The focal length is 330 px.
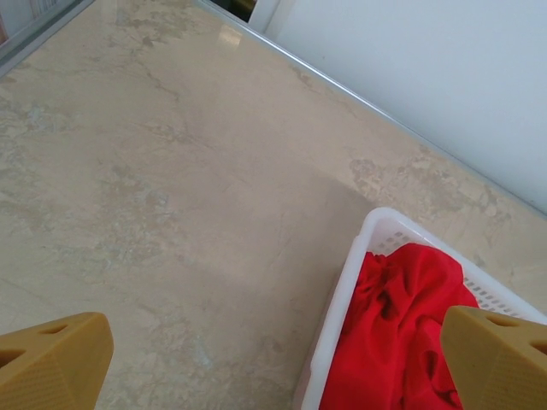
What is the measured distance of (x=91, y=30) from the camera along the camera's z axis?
44.7cm

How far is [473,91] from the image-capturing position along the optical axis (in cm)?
64.2

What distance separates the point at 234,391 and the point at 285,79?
46.7 centimetres

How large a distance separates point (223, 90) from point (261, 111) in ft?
0.21

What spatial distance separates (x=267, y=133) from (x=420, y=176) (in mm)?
302

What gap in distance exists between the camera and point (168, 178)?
15.91 inches

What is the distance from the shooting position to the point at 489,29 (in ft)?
1.81

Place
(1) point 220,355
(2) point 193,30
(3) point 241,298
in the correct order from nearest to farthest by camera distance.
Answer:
(1) point 220,355, (3) point 241,298, (2) point 193,30

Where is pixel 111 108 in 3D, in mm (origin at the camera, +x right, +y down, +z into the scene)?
(-197, -117, 412)

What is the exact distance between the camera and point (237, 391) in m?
0.34

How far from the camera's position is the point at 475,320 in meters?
0.08

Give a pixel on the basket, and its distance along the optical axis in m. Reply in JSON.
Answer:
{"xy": [342, 316], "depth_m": 0.301}

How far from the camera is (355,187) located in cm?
52.6

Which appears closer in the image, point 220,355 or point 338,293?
point 338,293

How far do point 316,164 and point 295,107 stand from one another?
0.11 m

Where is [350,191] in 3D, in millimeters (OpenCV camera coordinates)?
(125, -17, 518)

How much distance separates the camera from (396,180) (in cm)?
57.3

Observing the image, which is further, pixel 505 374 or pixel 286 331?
pixel 286 331
